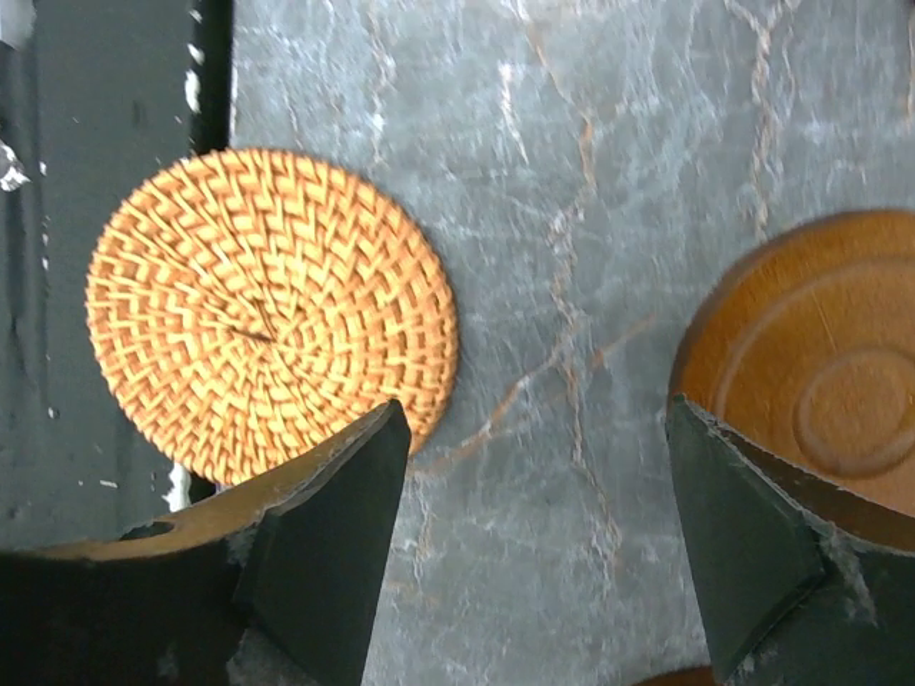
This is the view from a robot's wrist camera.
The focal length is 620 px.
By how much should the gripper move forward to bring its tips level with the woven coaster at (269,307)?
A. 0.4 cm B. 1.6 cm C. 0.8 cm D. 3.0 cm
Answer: D. 3.0 cm
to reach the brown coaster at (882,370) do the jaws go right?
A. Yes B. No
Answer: A. Yes
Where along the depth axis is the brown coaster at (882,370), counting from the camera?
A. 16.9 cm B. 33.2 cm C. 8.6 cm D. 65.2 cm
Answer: A. 16.9 cm
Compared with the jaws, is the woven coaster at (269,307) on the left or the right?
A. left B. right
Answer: A. left
